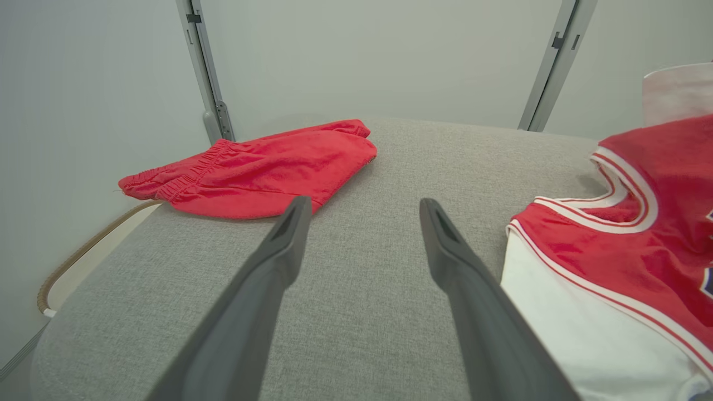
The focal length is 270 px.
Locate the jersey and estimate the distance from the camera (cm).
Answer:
(629, 250), 20.4 cm

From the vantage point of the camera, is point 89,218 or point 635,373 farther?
point 89,218

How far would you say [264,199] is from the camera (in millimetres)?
267

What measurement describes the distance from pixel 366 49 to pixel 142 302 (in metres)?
0.766

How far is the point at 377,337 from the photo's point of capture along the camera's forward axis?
0.607 ft

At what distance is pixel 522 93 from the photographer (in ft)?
2.478

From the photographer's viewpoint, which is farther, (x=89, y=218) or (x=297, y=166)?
(x=89, y=218)

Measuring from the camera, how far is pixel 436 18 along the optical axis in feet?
2.260

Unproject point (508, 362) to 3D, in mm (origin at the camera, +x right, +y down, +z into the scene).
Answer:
(32, 36, 56)

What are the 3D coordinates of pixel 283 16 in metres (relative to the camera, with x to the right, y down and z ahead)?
(-0.201, -0.491, 0.745)

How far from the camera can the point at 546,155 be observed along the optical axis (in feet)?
1.227

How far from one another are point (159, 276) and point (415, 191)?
252mm

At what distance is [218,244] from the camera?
24.3cm

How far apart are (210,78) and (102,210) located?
1.761ft

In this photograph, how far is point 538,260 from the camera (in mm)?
209

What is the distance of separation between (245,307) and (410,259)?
0.184 meters

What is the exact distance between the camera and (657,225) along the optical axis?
21.7cm

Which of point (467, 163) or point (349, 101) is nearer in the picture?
point (467, 163)
